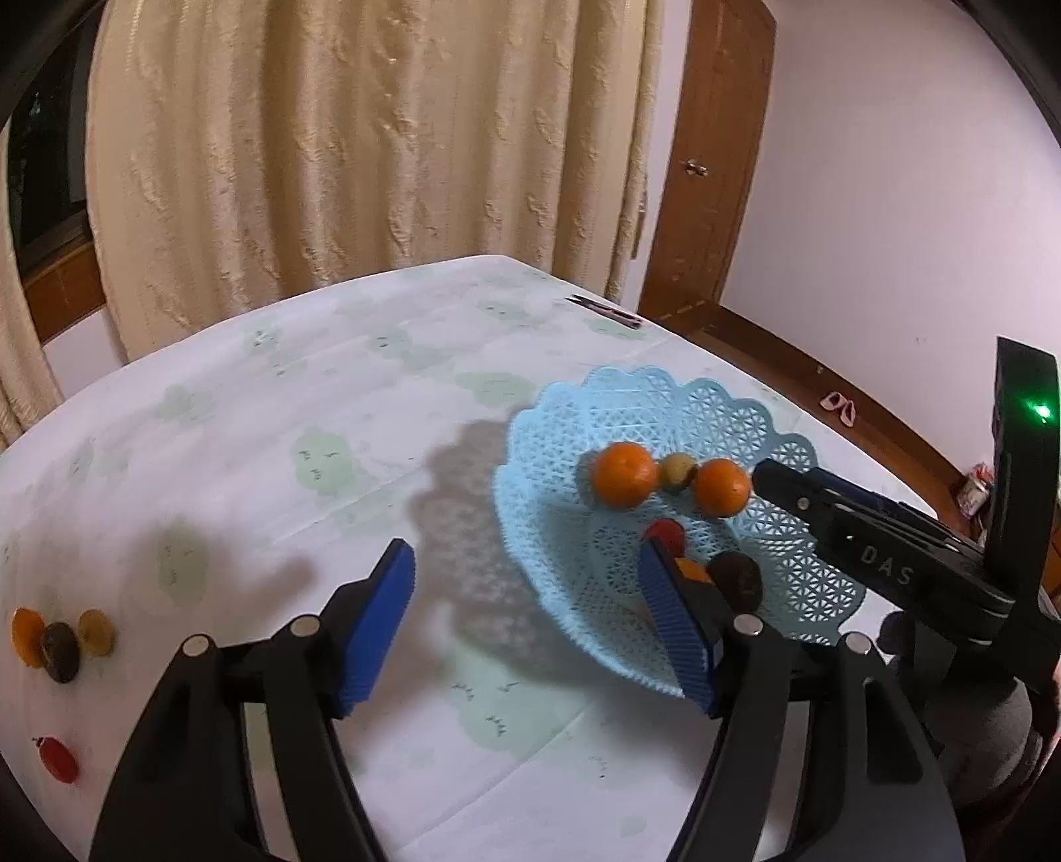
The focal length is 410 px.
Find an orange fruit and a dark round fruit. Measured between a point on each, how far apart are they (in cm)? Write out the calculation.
Orange fruit: at (624, 477), depth ≈ 22.7 cm
Dark round fruit: at (735, 573), depth ≈ 18.6 cm
Offset in the image plane ≈ 7.3 cm
Depth offset = 22.7 - 18.6 = 4.1 cm
Distance = sqrt(offset in the image plane^2 + depth offset^2) = sqrt(7.3^2 + 4.1^2) = 8.4 cm
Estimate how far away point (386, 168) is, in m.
0.528
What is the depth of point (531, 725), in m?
0.148
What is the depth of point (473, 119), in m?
0.608
